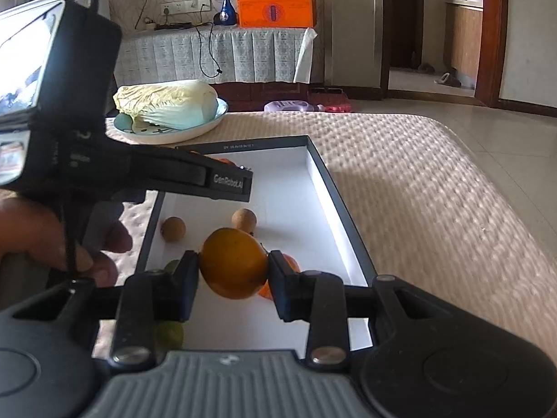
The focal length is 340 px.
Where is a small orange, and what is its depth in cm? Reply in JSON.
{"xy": [234, 262], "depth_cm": 12.3}
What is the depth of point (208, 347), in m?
0.217
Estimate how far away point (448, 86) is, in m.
2.390
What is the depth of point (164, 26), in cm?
204.4
